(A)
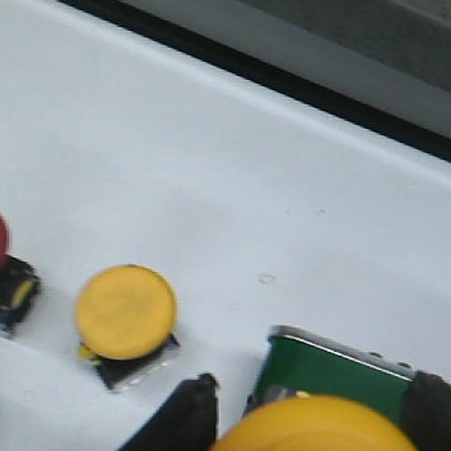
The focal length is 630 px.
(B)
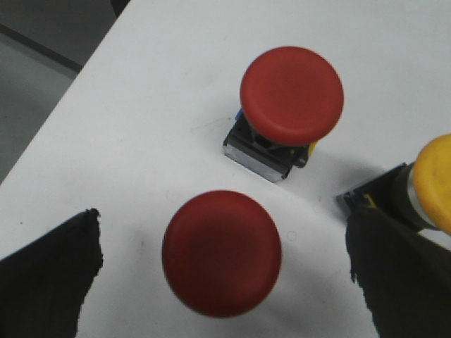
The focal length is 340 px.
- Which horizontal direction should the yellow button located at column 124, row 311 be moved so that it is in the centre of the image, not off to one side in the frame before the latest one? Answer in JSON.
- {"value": "right"}
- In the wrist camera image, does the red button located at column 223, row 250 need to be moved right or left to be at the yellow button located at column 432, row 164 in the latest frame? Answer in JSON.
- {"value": "right"}
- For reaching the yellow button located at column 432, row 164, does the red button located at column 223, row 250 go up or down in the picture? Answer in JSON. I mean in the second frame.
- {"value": "up"}
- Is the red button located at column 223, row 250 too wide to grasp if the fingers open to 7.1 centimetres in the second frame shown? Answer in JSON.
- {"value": false}
